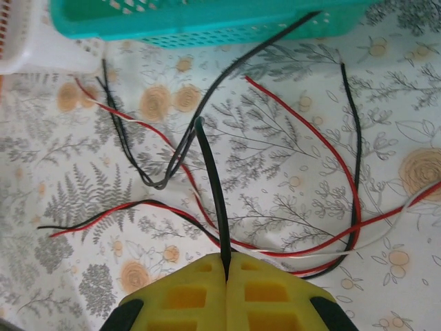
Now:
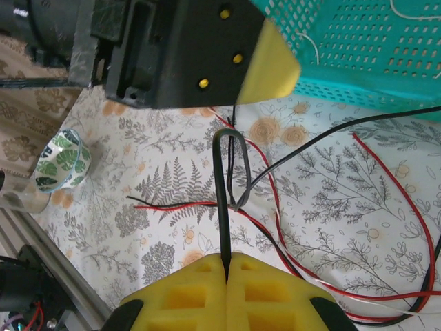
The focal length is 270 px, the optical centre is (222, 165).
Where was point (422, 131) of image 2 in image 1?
[312, 51]
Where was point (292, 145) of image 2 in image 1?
[188, 111]
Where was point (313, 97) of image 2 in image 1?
[193, 47]
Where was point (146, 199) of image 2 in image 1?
[60, 223]
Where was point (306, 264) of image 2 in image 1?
[240, 237]
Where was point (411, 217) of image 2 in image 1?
[325, 151]
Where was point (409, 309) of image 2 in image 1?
[345, 247]
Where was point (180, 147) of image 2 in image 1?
[74, 151]
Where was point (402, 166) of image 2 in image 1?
[303, 98]
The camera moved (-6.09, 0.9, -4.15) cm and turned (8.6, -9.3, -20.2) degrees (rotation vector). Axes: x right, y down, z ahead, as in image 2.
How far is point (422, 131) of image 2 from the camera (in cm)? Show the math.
Match in image 1: (312, 51)
Lens distortion: small
Without the rotation = (312, 51) rotated by (-8.6, 9.3, 20.2) degrees = (387, 135)
Disparity in x = 387 - 422 = -35 px
Pixels from centre = 387 - 222 = 165 px
Depth = (focal length * move right - pixels from centre * move ahead) / disparity = (270 * (-6.09) - 165 * (-4.15)) / (-35) = (-1644.3 - (-684.75)) / (-35) = -959.55 / (-35) = 27.4 cm
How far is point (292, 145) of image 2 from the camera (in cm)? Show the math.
Match in image 1: (188, 111)
Lens distortion: small
Without the rotation = (188, 111) rotated by (-8.6, 9.3, 20.2) degrees = (245, 151)
Disparity in x = 245 - 292 = -47 px
Pixels from centre = 245 - 222 = 23 px
Depth = (focal length * move right - pixels from centre * move ahead) / disparity = (270 * (-6.09) - 23 * (-4.15)) / (-47) = (-1644.3 - (-95.45)) / (-47) = -1548.85 / (-47) = 33.0 cm
